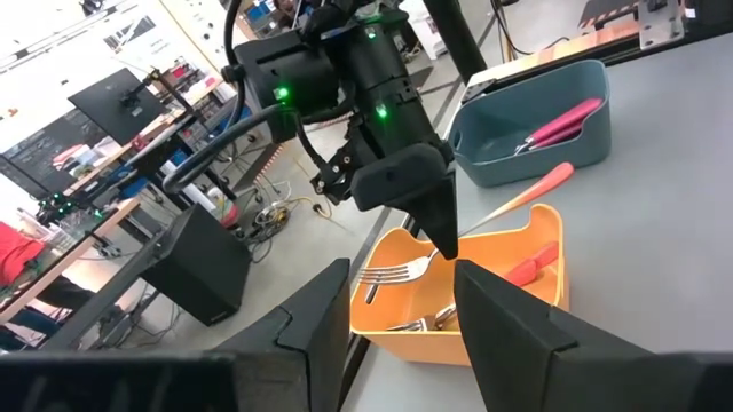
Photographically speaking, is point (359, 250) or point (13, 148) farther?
point (13, 148)

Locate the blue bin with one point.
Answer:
(527,127)

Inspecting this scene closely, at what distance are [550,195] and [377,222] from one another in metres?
1.853

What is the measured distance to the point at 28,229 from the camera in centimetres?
277.2

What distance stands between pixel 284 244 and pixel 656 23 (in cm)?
248.9

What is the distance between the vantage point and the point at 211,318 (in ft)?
7.734

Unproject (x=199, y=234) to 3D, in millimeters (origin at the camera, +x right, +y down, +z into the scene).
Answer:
(-1123, 164, 2446)

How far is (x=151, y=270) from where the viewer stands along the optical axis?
2.130 meters

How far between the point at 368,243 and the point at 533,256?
1.829 m

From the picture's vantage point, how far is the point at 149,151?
118.27 inches

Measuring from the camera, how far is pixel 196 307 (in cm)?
230.0

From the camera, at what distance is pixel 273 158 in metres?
4.251

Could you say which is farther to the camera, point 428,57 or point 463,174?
point 428,57

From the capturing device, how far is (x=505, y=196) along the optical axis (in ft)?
1.630

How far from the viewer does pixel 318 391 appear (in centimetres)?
6.6

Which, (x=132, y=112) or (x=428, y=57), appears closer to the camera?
(x=132, y=112)

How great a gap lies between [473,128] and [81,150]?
3725mm

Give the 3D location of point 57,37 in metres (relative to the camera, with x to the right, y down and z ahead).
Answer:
(-3.180, -1.756, 3.745)
